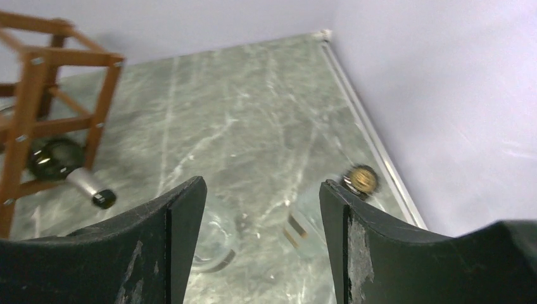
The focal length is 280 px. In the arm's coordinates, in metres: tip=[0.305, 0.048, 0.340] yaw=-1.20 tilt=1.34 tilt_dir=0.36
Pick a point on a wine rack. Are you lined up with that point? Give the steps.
Wine rack: pixel (42, 59)
Spot straight below the gripper: (259, 254)
Error right in the picture ≈ -0.255 m
Error up in the picture ≈ 0.182 m
Picture right, in the arm's axes = (cos(yaw), sin(yaw)) = (cos(-1.20), sin(-1.20)) = (0.362, -0.932)
Picture up, in the arm's axes = (-sin(yaw), cos(yaw)) = (0.932, 0.362)
Move = error right × picture right + error up × picture up = -0.255 × (0.362, -0.932) + 0.182 × (0.932, 0.362) = (0.077, 0.304) m
New position = tip + move = (0.305, 0.048) + (0.077, 0.304) = (0.382, 0.352) m
Length of the move = √(0.077² + 0.304²) = 0.314 m
Lined up (within 0.02 m)? 0.314 ≥ 0.02, so no
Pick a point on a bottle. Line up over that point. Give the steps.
Bottle: pixel (54, 164)
Spot straight below the gripper: (259, 254)
Error right in the picture ≈ -0.297 m
Error up in the picture ≈ 0.107 m
Picture right, in the arm's axes = (cos(yaw), sin(yaw)) = (cos(-1.20), sin(-1.20)) = (0.362, -0.932)
Picture up, in the arm's axes = (-sin(yaw), cos(yaw)) = (0.932, 0.362)
Move = error right × picture right + error up × picture up = -0.297 × (0.362, -0.932) + 0.107 × (0.932, 0.362) = (-0.008, 0.316) m
New position = tip + move = (0.305, 0.048) + (-0.008, 0.316) = (0.297, 0.364) m
Length of the move = √((-0.008)² + 0.316²) = 0.316 m
Lined up before moving (within 0.02 m)? 0.316 ≥ 0.02, so no
